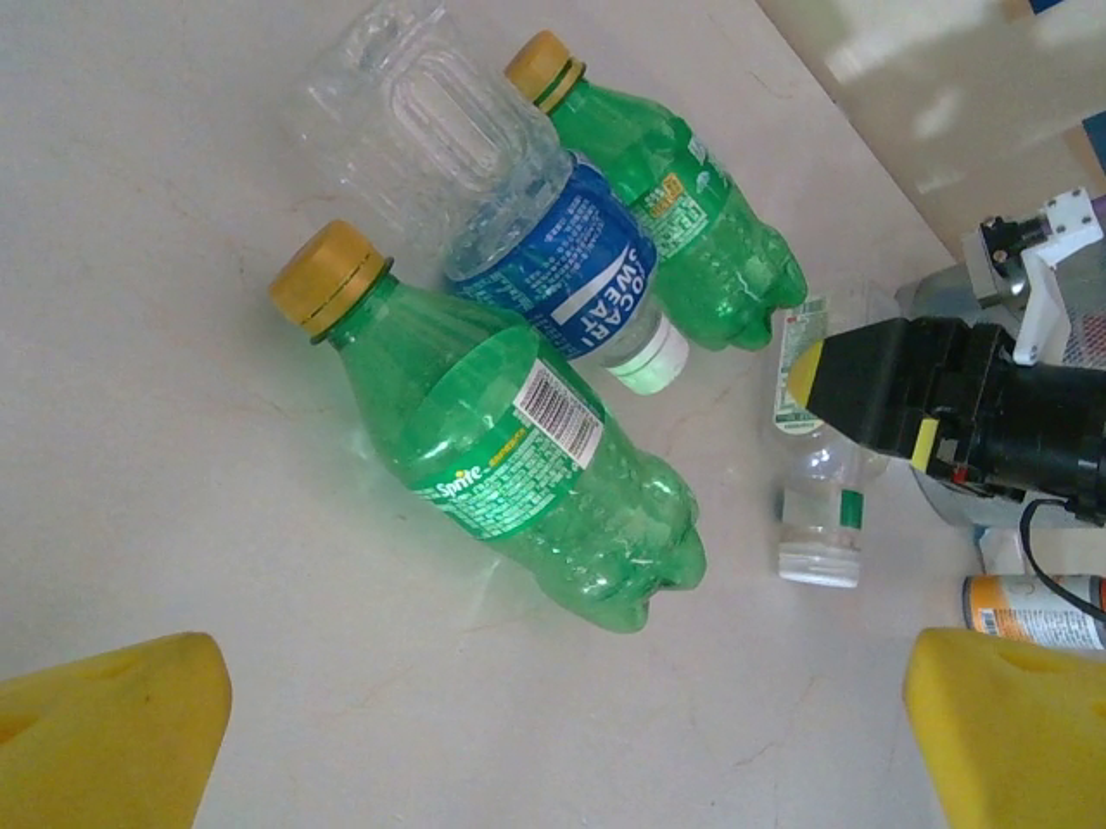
Prompt: Which way does the green label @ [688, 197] have to go in the picture to reach the green bottle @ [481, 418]? Up or down?
Response: down

Prompt: The green label is fixed in place. Closer to the camera or farther from it: which way does the green bottle have to go to reach it?
Response: farther

Prompt: In relation to the green label, is the green bottle right or left in the image?
Response: left

Prompt: Does the green bottle have a width smaller than 2.4 centimetres? Reply YES or NO.
Response: NO

